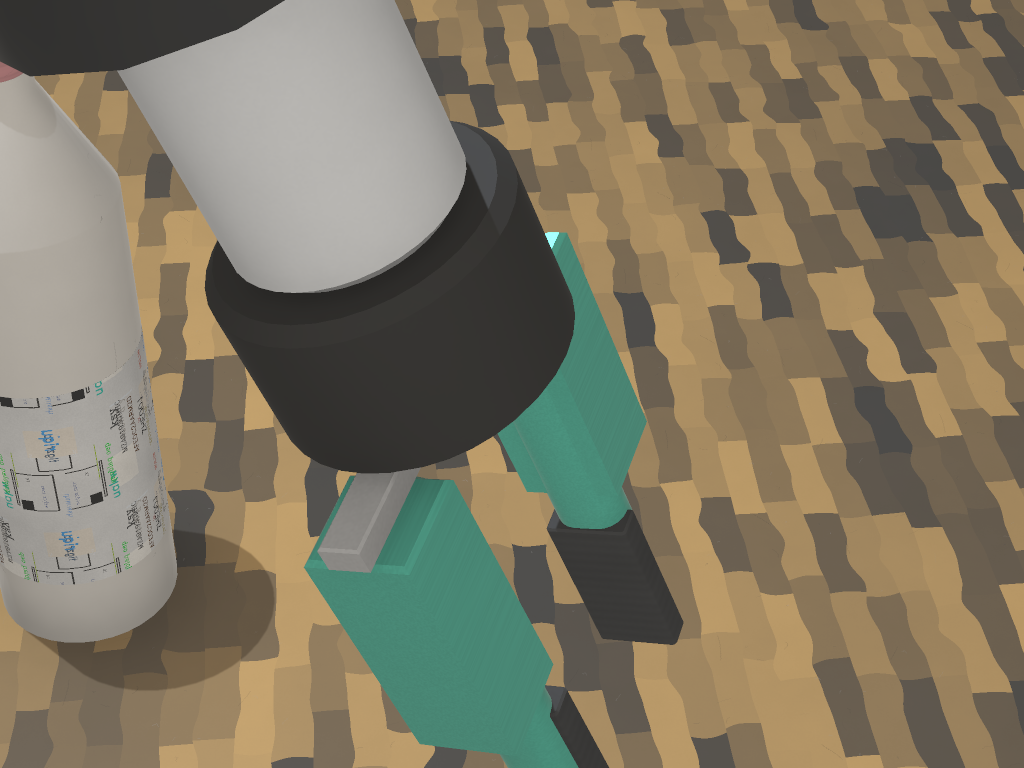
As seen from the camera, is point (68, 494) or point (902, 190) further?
point (902, 190)

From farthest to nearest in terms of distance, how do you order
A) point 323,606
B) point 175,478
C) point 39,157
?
point 175,478, point 323,606, point 39,157

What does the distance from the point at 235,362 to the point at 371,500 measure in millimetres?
773

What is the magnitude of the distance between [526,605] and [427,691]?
587 millimetres

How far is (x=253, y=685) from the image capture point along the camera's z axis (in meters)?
0.877

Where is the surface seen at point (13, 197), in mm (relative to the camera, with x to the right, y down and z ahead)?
(-205, -77, 749)

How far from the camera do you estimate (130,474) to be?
85.4 centimetres

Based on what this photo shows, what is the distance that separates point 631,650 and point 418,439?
0.607 meters

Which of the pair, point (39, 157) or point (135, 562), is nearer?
point (39, 157)

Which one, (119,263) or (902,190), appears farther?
(902,190)

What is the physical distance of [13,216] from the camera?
0.750 m

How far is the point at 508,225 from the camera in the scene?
29.9 centimetres

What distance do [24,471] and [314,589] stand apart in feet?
0.556

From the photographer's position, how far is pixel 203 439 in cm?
101.9

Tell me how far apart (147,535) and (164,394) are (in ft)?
0.592

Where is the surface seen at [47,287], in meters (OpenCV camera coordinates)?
(-0.196, -0.041, 0.768)

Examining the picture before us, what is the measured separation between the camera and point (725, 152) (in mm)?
1261

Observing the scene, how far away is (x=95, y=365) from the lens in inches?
31.68

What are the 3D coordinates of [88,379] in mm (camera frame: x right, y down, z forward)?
(-187, -2, 806)

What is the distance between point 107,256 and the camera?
0.784 metres

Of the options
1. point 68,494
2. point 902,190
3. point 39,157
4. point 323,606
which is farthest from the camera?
point 902,190

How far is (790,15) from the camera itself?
142.0cm

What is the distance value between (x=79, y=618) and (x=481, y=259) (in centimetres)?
64.2
